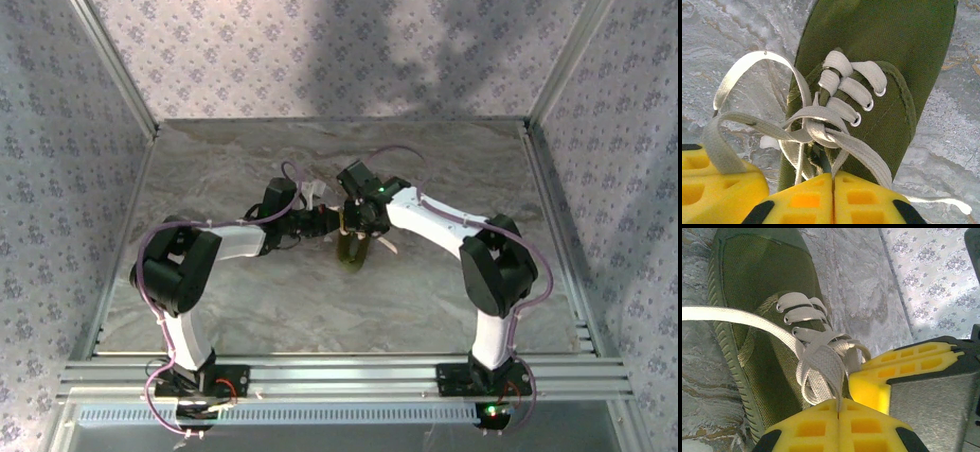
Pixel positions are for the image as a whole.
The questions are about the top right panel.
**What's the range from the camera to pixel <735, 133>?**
7.3 inches.

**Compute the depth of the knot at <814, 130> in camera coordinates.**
3.3 inches.

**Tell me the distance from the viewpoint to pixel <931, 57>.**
4.4 inches.

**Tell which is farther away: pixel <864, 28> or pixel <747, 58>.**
Pixel <747, 58>.

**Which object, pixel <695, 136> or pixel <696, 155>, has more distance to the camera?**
Pixel <695, 136>.

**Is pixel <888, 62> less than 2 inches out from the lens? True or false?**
False.

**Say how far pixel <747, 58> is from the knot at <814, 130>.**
4.9 inches.

